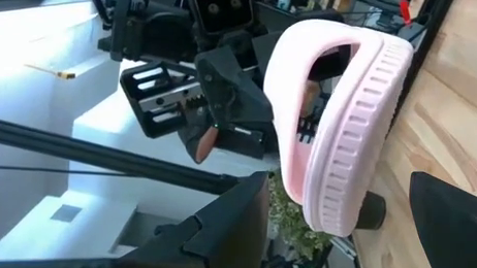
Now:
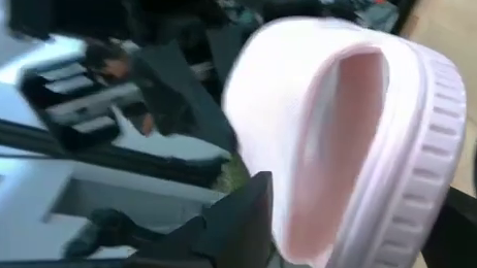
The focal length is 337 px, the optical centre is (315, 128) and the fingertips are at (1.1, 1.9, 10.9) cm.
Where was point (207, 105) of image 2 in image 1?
[250, 87]
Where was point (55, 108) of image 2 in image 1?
[142, 100]
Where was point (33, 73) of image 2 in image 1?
[129, 78]
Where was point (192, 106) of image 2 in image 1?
[239, 89]
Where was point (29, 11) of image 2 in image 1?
[126, 38]
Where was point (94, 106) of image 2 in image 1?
[168, 97]
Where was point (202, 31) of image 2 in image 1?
[250, 40]
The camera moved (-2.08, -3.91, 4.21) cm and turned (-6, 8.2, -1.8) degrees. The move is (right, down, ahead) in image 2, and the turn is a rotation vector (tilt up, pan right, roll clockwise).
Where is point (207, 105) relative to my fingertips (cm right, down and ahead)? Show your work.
Same point in image 1: (250, 87)
Lens distortion: small
With the camera's turn undone = (250, 87) rotated by (6, -8.2, 1.8) degrees = (198, 45)
Parallax in y = 45 - 105 = -60 px
Pixels from centre = 45 - 128 = -83 px
Depth = (focal length · move down - pixels from centre · move ahead) / parallax = (337 · (-3.91) - (-83) · 4.21) / (-60) = (-1317.67 - (-349.43)) / (-60) = -968.24 / (-60) = 16.1 cm
Right of the camera = (x - centre x) · depth / focal length = (207 - 315) · 16.1 / 337 = -5.2 cm
Down from the camera = (y - centre y) · depth / focal length = (105 - 128) · 16.1 / 337 = -1.1 cm
From the fingertips = (right, down, depth) - fingertips = (-5.2, -1.1, 16.1) - (1.1, 1.9, 10.9) = (-6.3, -3.0, 5.2) cm
Between the fingers? no
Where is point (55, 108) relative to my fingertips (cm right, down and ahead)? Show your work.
Same point in image 1: (142, 100)
Lens distortion: small
With the camera's turn undone = (142, 100) rotated by (6, -8.2, 1.8) degrees = (74, 53)
Parallax in y = 53 - 108 = -55 px
Pixels from centre = 53 - 128 = -75 px
Depth = (focal length · move down - pixels from centre · move ahead) / parallax = (337 · (-3.91) - (-75) · 4.21) / (-55) = (-1317.67 - (-315.75)) / (-55) = -1001.92 / (-55) = 18.2 cm
Right of the camera ≈ -14.3 cm
Down from the camera ≈ -1.1 cm
From the fingertips = (right, down, depth) - fingertips = (-14.3, -1.1, 18.2) - (1.1, 1.9, 10.9) = (-15.4, -3.0, 7.3) cm
Between the fingers? no
